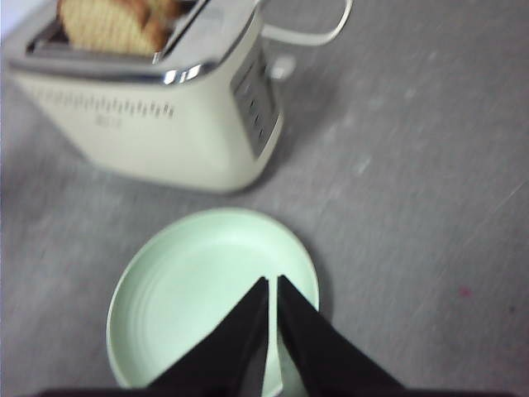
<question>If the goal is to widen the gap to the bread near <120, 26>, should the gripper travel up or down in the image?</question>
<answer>down</answer>
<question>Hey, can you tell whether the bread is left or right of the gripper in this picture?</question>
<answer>left</answer>
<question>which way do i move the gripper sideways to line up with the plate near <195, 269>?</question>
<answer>left</answer>
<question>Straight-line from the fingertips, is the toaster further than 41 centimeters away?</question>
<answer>no</answer>
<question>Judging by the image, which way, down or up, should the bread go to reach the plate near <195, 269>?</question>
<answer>down</answer>
